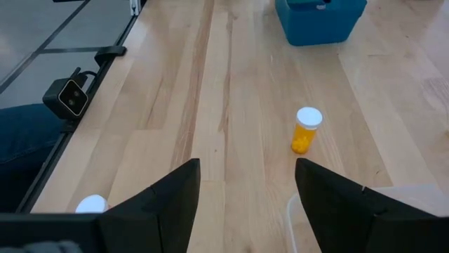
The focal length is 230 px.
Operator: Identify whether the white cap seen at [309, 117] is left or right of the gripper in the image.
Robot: right
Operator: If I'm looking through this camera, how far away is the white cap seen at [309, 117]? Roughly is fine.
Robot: 24 cm
